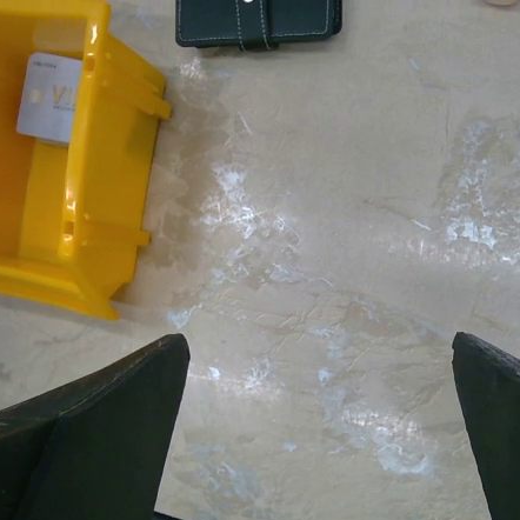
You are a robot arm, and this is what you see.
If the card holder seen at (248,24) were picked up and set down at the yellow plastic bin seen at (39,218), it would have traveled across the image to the left.
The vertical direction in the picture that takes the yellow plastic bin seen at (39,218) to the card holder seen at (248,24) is up.
